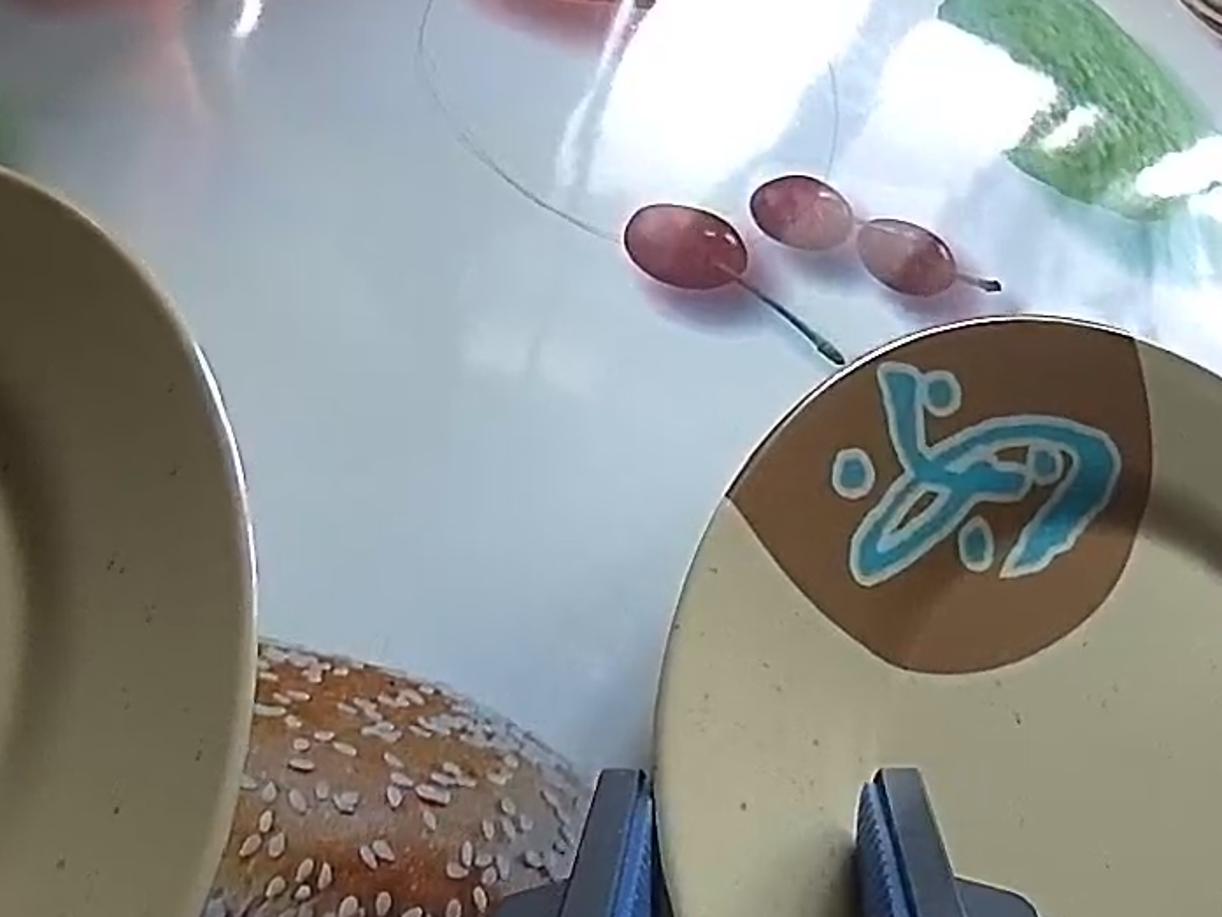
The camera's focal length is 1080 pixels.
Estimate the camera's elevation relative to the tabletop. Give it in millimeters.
132 millimeters

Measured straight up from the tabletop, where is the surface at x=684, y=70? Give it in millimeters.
0 millimeters

